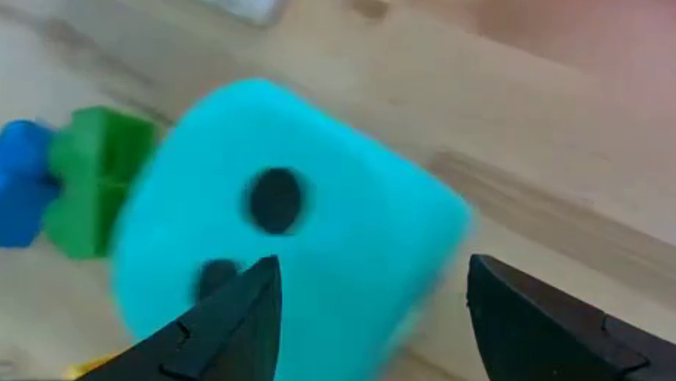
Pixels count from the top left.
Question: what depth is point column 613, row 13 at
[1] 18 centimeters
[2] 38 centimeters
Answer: [1]

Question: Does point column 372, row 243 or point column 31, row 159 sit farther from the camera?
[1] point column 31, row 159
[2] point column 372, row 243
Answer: [1]

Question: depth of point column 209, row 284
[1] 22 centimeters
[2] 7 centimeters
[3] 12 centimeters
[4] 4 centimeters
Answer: [3]

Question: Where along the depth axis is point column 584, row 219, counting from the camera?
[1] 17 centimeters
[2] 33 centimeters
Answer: [1]

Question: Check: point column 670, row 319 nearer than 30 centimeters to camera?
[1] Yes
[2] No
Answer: [1]

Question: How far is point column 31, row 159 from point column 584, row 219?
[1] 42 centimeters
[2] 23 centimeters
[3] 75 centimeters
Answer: [2]

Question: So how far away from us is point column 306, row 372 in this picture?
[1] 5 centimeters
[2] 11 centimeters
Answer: [2]

